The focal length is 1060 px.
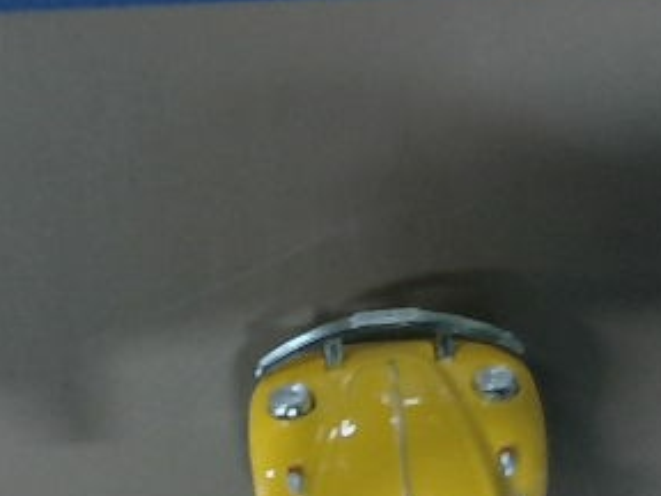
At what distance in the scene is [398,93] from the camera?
0.174 m

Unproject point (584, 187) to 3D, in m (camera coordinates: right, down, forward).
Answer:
(0.043, -0.010, 0.180)

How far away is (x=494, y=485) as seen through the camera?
0.169 meters

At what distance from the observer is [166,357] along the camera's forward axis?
0.187 m

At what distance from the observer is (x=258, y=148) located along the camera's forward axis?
176 mm

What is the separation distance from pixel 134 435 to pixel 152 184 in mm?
46

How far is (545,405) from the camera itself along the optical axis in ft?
0.632

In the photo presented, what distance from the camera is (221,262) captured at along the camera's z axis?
182mm

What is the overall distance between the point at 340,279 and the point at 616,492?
0.067 meters

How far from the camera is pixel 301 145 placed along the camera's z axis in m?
0.176

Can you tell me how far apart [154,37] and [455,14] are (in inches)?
1.91

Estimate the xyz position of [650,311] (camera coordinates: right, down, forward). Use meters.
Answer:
(0.057, 0.011, 0.188)

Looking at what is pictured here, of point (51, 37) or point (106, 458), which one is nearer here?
point (51, 37)

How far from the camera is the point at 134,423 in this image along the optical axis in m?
0.190

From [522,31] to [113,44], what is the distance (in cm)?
6.6

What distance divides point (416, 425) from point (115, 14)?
80 mm

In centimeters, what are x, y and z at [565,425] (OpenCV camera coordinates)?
(4.3, 3.2, 19.4)

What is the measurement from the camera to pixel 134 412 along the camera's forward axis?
189mm

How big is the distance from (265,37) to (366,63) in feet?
0.055
